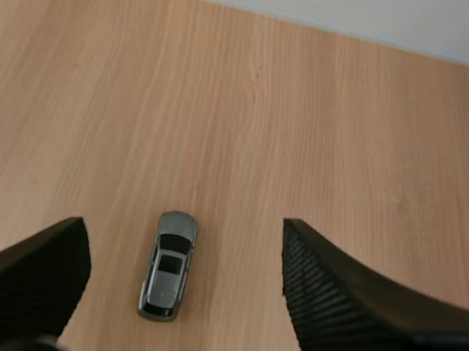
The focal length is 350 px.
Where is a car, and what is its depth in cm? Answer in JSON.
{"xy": [167, 271], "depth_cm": 21.2}
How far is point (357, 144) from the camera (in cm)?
29.9
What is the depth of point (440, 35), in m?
0.335
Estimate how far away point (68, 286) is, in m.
0.100
